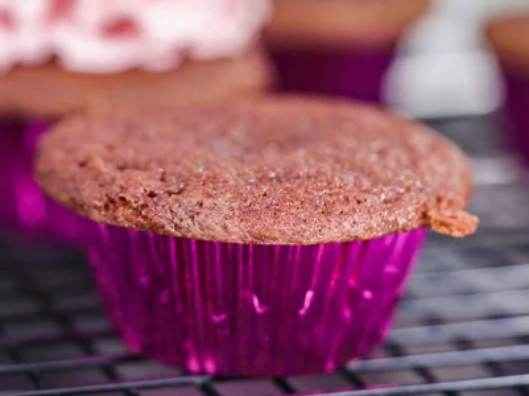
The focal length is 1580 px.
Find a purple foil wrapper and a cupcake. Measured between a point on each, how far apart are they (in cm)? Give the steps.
Purple foil wrapper: pixel (248, 300), depth ≈ 30.1 cm
Cupcake: pixel (253, 223), depth ≈ 28.8 cm
Gap across the image ≈ 1.5 cm
Depth gap = 30.1 − 28.8 = 1.3 cm
Distance = √(gap across the image² + depth gap²) = √(1.5² + 1.3²) = 2.0 cm
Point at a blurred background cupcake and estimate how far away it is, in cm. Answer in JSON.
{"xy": [337, 27], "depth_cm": 44.8}
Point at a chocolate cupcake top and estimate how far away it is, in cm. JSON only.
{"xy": [257, 172], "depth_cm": 30.3}
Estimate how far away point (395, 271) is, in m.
0.313
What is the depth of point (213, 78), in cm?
37.8
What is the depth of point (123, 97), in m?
0.368
